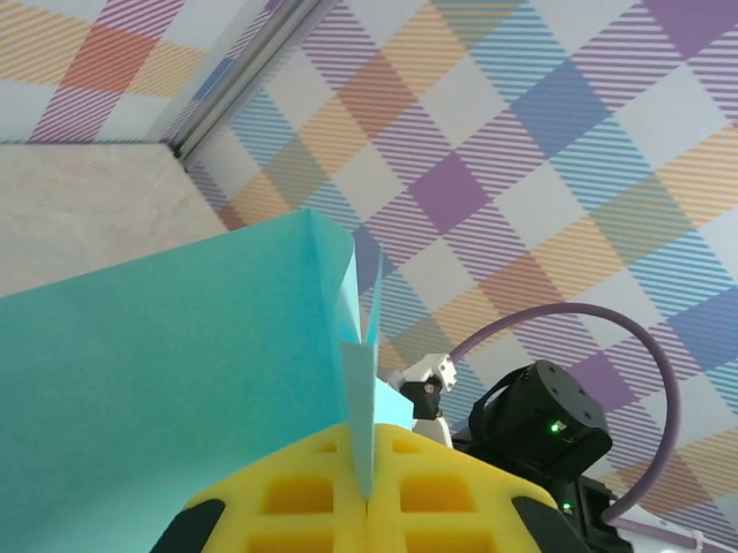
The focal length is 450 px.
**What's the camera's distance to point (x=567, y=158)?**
approximately 597mm

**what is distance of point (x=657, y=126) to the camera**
approximately 554mm

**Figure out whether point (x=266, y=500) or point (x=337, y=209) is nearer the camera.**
point (x=266, y=500)

